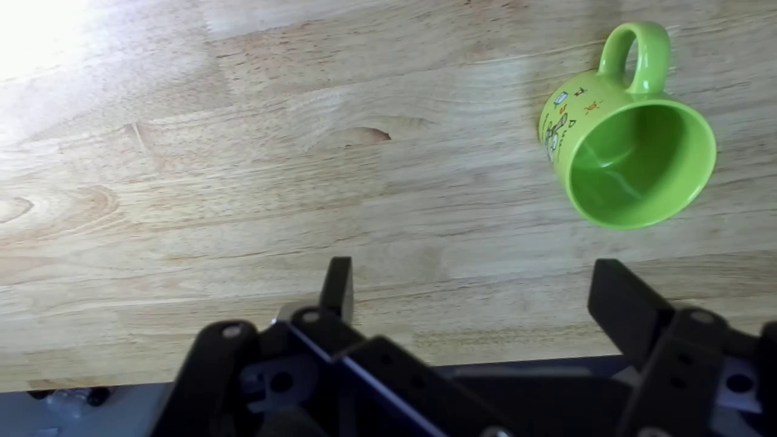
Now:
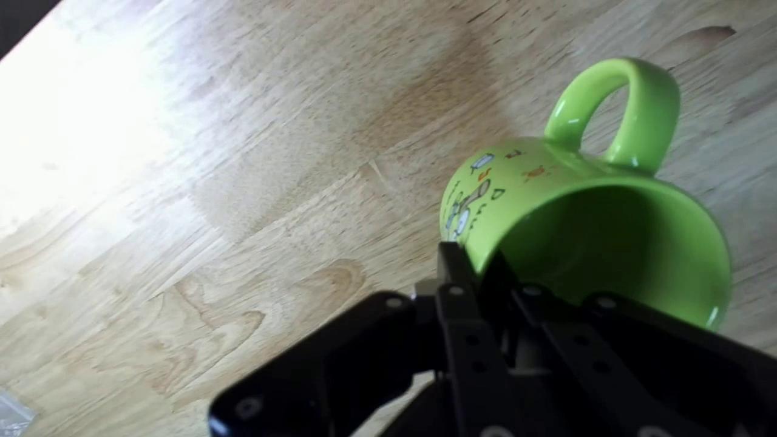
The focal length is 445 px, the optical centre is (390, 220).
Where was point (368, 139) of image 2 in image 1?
[132, 108]
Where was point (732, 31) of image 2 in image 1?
[389, 137]
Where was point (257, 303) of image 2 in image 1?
[28, 194]
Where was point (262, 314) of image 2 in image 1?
[31, 204]
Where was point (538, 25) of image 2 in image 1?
[265, 80]
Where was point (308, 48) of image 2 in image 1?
[93, 23]
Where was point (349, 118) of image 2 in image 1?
[120, 86]
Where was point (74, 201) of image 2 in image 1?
out of view
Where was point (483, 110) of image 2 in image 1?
[221, 121]
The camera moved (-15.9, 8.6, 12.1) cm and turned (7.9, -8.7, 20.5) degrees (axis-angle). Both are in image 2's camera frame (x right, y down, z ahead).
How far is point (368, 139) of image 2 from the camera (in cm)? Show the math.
Same point in image 1: (132, 108)
Lens distortion: small
Without the rotation = (132, 108) rotated by (-7.9, 8.7, -20.5) degrees = (207, 253)
Disparity in x = 207 − 368 = -161 px
Pixels from centre = 207 − 390 = -183 px
Depth = (focal length × move right − pixels from centre × move ahead) ÷ disparity = (445 × (-15.9) − (-183) × 12.1) ÷ (-161) = (-7075.5 − (-2214.3)) ÷ (-161) = -4861.2 ÷ (-161) = 30.2 cm
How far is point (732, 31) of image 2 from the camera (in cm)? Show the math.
Same point in image 1: (389, 137)
Lens distortion: small
Without the rotation = (389, 137) rotated by (-7.9, 8.7, -20.5) degrees = (437, 191)
Disparity in x = 437 − 732 = -295 px
Pixels from centre = 437 − 390 = 47 px
Depth = (focal length × move right − pixels from centre × move ahead) ÷ disparity = (445 × (-15.9) − 47 × 12.1) ÷ (-295) = (-7075.5 − 568.7) ÷ (-295) = -7644.2 ÷ (-295) = 25.9 cm
